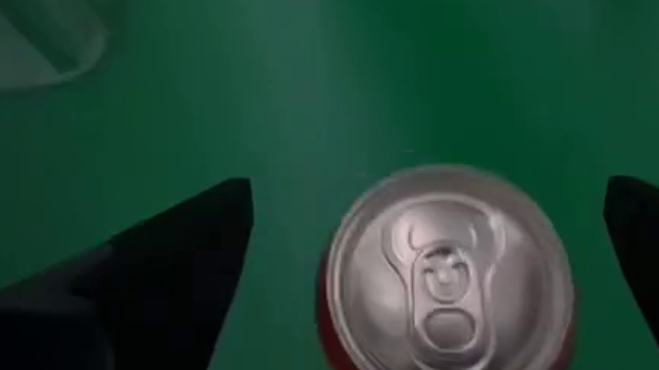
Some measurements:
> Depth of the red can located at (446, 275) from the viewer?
around 105mm
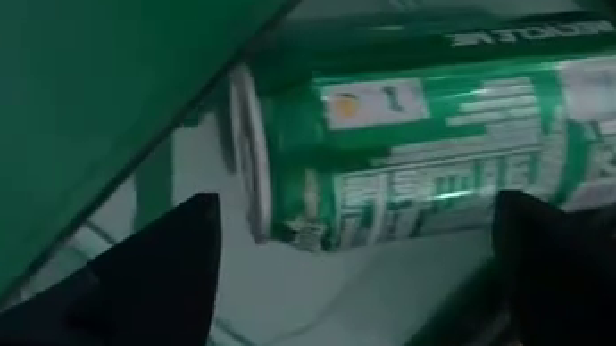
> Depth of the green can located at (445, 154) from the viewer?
around 147mm
